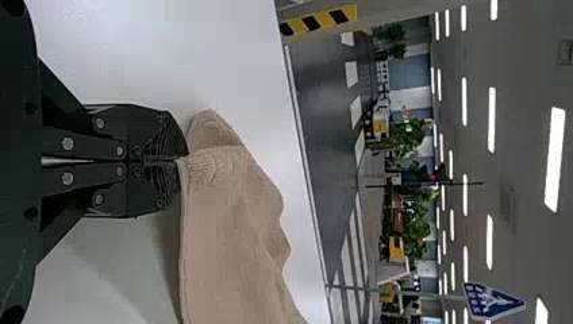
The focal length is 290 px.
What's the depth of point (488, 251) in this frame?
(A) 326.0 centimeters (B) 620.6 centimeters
B
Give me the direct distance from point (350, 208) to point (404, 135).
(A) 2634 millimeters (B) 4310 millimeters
B
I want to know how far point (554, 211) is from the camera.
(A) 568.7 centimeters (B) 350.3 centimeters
B
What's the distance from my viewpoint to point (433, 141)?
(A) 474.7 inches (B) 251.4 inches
A
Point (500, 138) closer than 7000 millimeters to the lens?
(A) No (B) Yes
B
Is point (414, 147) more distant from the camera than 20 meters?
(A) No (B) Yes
A
